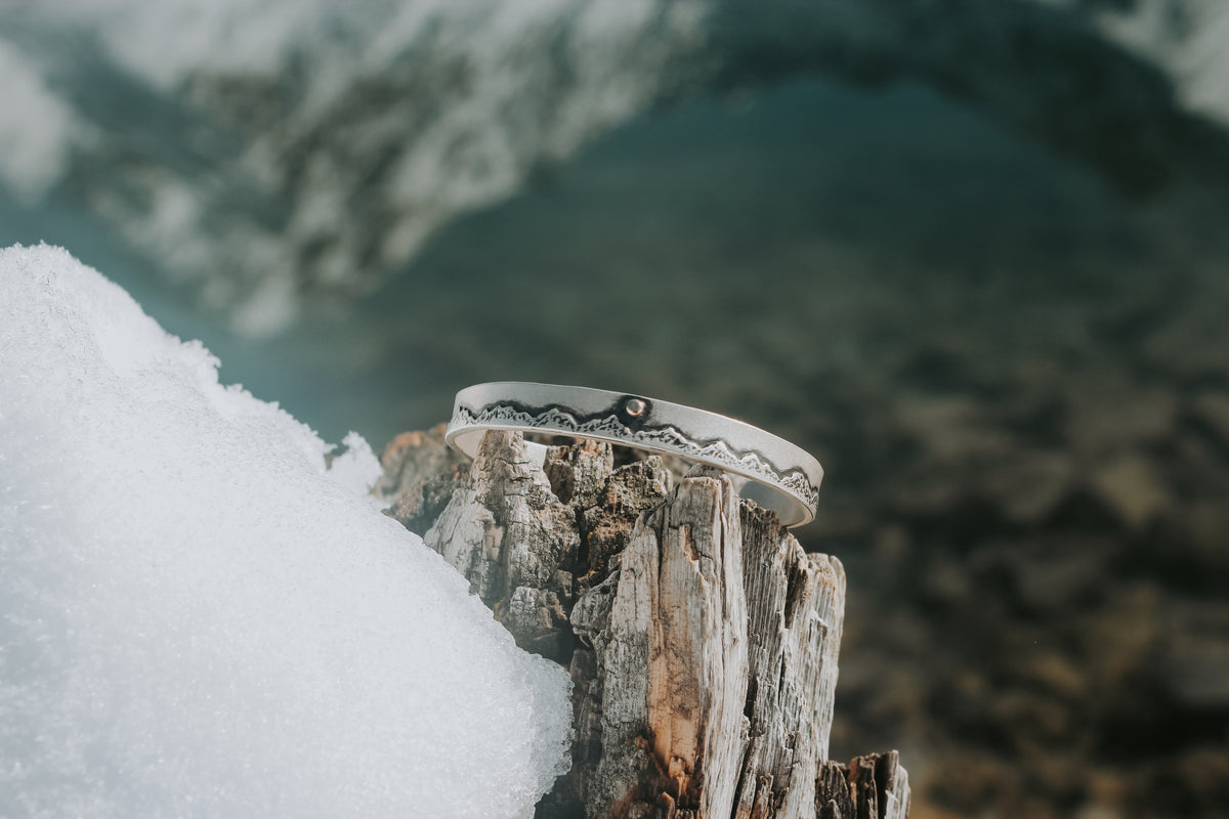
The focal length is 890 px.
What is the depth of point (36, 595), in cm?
8.8
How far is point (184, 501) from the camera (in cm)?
9.9
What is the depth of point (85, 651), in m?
0.09
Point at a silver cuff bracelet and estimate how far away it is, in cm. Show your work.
Position in the image: (647, 432)
Edge pixels: (460, 392), (821, 476)
Apparent span = √((821 − 460)² + (476 − 392)²) = 371 px
True span ≈ 6.0 cm
Distance from the camera = focal length × true span ÷ apparent span = 890 × 6.0 ÷ 371 = 14.4 cm
